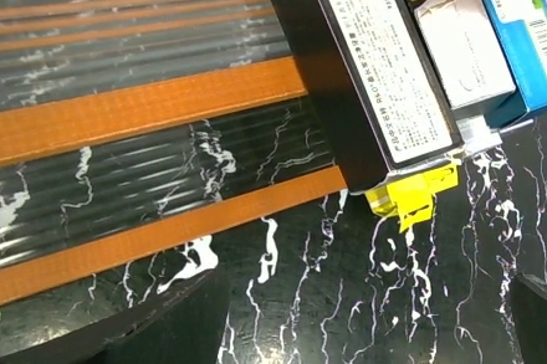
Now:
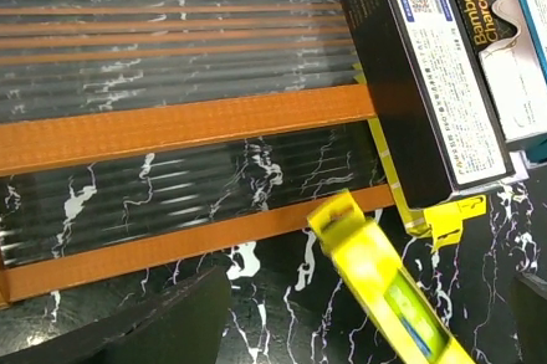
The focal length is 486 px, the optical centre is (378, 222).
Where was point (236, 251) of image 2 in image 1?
[191, 247]
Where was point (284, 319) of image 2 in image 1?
[248, 315]
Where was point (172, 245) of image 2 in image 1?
[118, 247]
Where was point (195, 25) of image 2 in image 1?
[124, 2]
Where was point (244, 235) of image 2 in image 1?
[197, 229]
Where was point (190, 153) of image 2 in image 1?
[130, 145]
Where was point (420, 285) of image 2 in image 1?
[395, 265]
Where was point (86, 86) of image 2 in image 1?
[5, 80]
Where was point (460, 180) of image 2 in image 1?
[397, 158]
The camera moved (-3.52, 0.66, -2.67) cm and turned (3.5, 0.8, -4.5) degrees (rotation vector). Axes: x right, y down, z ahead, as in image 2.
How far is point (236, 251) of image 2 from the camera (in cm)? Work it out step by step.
In image 1: (191, 247)
Lens distortion: small
With the camera's turn undone = (191, 247) rotated by (-3.5, -0.8, 4.5) degrees = (180, 262)
Shift in x = 180 - 236 = -56 px
Pixels from centre = 180 - 378 = -198 px
Depth = (focal length × move right - pixels from centre × move ahead) / shift = (486 × (-3.52) - (-198) × (-2.67)) / (-56) = (-1710.72 - 528.66) / (-56) = -2239.38 / (-56) = 40.0 cm
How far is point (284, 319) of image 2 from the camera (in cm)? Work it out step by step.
In image 1: (248, 315)
Lens distortion: small
With the camera's turn undone = (248, 315) rotated by (-3.5, -0.8, 4.5) degrees = (231, 336)
Shift in x = 231 - 284 = -53 px
Pixels from centre = 231 - 378 = -147 px
Depth = (focal length × move right - pixels from centre × move ahead) / shift = (486 × (-3.52) - (-147) × (-2.67)) / (-53) = (-1710.72 - 392.49) / (-53) = -2103.21 / (-53) = 39.7 cm
